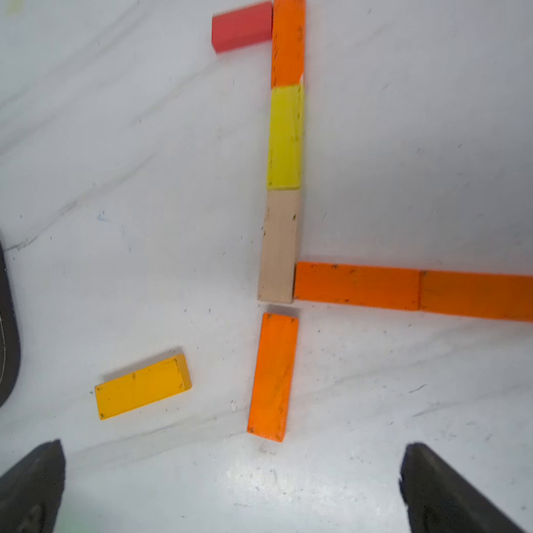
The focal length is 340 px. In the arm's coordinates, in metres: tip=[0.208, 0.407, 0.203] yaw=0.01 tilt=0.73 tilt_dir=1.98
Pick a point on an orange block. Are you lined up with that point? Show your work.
Orange block: at (272, 376)
Where the gripper would land, going straight down: (312, 383)
Error right in the image ≈ -0.029 m
Error up in the image ≈ 0.005 m
Image right, in the arm's axes = (cos(yaw), sin(yaw)) = (cos(0.01), sin(0.01)) = (1.000, 0.010)
Image up, in the arm's axes = (-sin(yaw), cos(yaw)) = (-0.010, 1.000)
Move = error right * image right + error up * image up = -0.029 * (1.000, 0.010) + 0.005 * (-0.010, 1.000) = (-0.029, 0.005) m
New position = tip + move = (0.208, 0.407) + (-0.029, 0.005) = (0.179, 0.412) m
Length of the move = sqrt((-0.029)^2 + 0.005^2) = 0.029 m
Lined up (within 0.02 m)? 0.029 >= 0.02, so no
